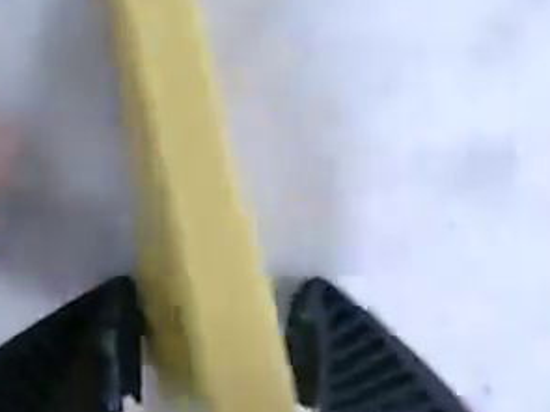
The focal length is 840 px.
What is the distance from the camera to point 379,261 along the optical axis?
0.449ft

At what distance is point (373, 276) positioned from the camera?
5.44 inches

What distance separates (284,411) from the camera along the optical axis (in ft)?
0.33

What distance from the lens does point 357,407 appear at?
0.10 meters

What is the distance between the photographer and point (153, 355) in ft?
0.41

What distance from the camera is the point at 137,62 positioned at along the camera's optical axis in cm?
10.7

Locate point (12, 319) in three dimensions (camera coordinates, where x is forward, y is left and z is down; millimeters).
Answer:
(133, 42, 18)

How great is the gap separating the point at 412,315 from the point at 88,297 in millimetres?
54

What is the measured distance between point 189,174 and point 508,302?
64 millimetres

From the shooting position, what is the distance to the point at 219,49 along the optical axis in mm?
118

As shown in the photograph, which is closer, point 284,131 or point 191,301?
point 191,301

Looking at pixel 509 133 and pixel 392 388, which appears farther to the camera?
pixel 509 133

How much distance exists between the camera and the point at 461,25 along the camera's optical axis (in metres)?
0.12

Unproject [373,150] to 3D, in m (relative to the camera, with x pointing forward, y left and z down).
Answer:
(0.128, -0.015, -0.008)

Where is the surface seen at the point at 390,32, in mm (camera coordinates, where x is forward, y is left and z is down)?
(120, -16, -24)

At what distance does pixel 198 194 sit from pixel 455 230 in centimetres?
4.9

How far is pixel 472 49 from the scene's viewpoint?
123mm

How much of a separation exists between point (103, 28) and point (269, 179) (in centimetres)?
3.4

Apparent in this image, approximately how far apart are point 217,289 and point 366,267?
0.134ft

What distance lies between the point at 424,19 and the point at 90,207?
0.06 meters
